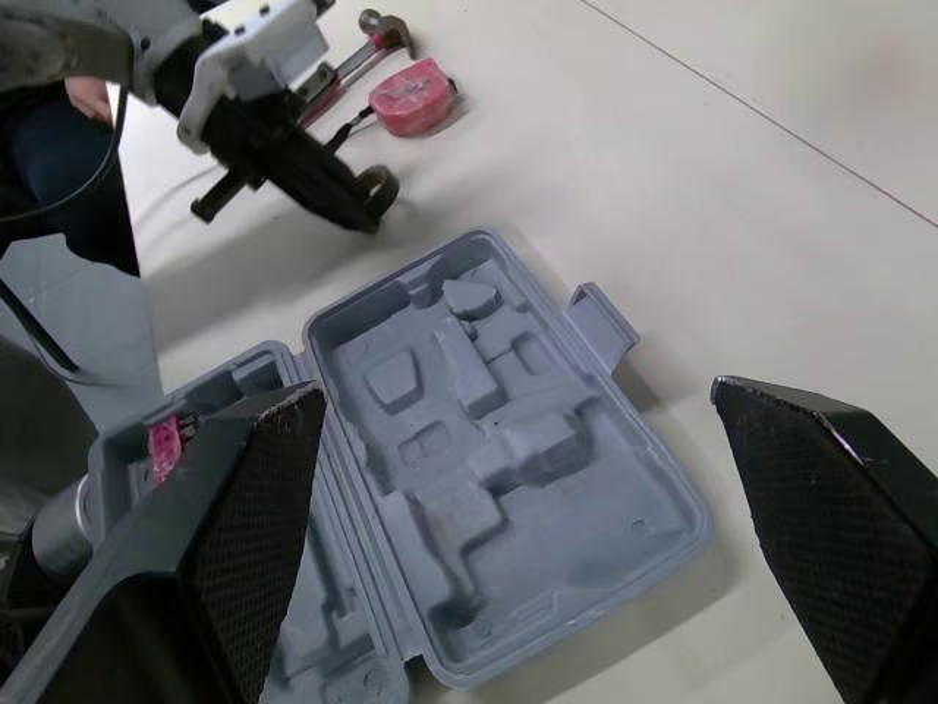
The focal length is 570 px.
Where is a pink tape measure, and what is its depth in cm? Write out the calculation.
Pixel: (412, 100)
Edge pixels: (382, 121), (449, 79)
Span in the image = sqrt((449 - 382)^2 + (121 - 79)^2) = 79 px
Real span: about 5.6 cm
Distance from the camera = focal length * real span / span in the image = 570 * 5.6 / 79 = 40.4 cm
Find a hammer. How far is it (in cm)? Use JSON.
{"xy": [364, 53], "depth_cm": 47.1}
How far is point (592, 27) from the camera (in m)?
0.44
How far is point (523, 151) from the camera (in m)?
0.38
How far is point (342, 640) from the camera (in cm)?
23.0
